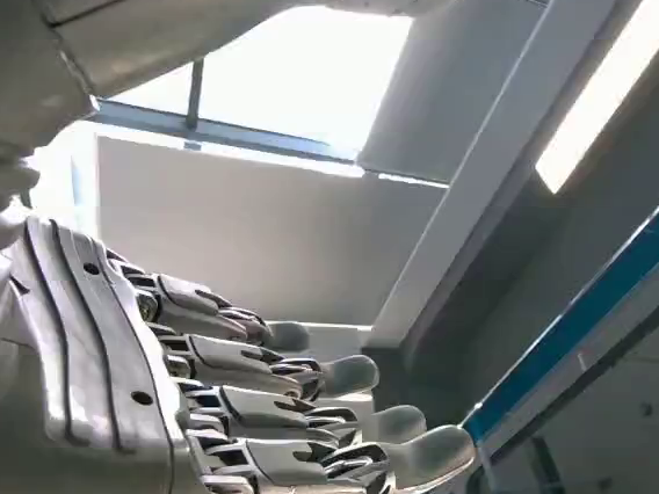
Depth of the spot at pixel [363, 166] from the viewer?
A) 3.60 m B) 0.48 m C) 0.94 m D) 1.84 m
Answer: A
Range to the spot at pixel [410, 213]?
A) 1.33 m B) 3.98 m C) 0.77 m D) 2.30 m
Answer: B
For this image, determine the depth of the spot at pixel [137, 175].
A) 3.51 m B) 1.61 m
Answer: A
Which one is deeper in the image, the spot at pixel [187, 88] or the spot at pixel [265, 259]?
A) the spot at pixel [265, 259] B) the spot at pixel [187, 88]
Answer: A
